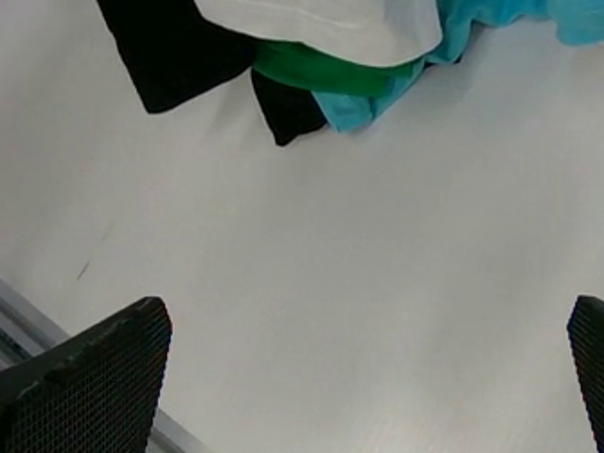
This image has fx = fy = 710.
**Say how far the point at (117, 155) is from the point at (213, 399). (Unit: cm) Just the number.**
20

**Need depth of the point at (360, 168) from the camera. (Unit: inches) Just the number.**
17

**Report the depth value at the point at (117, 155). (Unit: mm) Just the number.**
531

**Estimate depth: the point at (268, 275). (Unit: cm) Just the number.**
44

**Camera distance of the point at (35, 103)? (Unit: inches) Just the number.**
23

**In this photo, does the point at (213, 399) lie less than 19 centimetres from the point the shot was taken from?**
no

